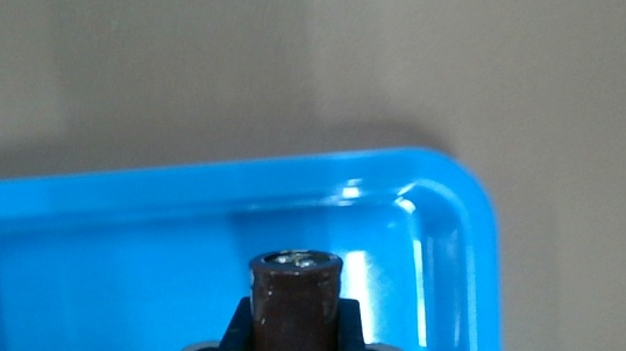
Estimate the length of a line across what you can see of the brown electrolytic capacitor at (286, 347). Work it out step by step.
Actual size ≈ 2.4 cm
Opposite edges: (254, 347), (336, 347)
Apparent size = 336 − 254 = 82 px
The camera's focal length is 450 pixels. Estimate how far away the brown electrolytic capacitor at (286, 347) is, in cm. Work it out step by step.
Depth = focal length × actual size / apparent size = 450 × 2.4 / 82 = 13.2 cm
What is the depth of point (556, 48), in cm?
20.2
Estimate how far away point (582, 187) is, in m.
0.21
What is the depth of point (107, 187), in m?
0.17
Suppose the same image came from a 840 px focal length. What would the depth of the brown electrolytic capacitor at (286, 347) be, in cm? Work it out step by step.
Depth = focal length × actual size / apparent size = 840 × 2.4 / 82 = 24.6 cm
